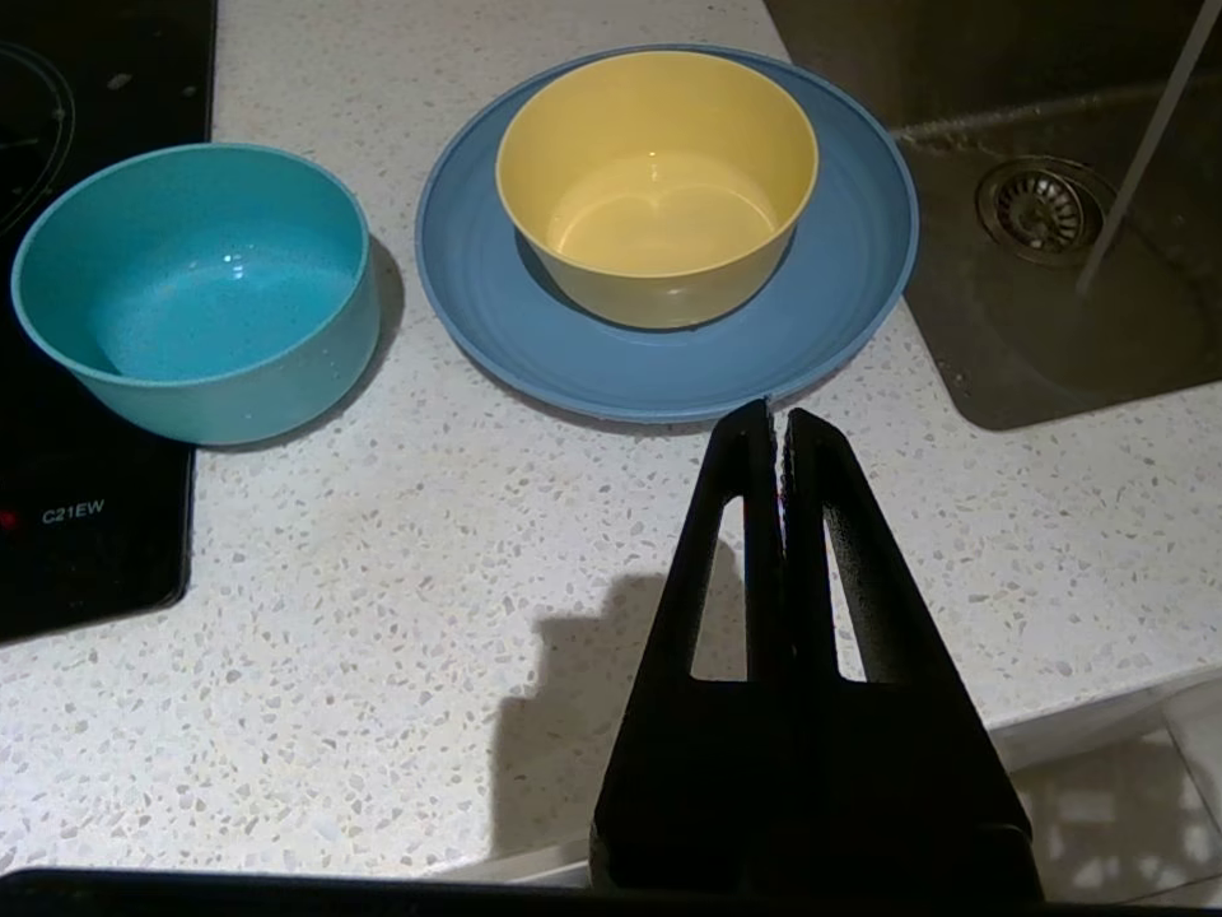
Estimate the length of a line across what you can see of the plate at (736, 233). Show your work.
Physical span ≈ 20.1 cm
Edges: (416, 233), (917, 233)
Span in the image = 917 - 416 = 501 px
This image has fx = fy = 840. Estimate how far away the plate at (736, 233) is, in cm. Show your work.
Distance = focal length · physical span / span in the image = 840 · 20.1 / 501 = 33.7 cm
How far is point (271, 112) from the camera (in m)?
0.417
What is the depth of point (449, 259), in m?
0.343
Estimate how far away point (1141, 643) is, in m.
0.286
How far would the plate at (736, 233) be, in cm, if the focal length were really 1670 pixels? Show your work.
Distance = focal length · physical span / span in the image = 1670 · 20.1 / 501 = 67.0 cm
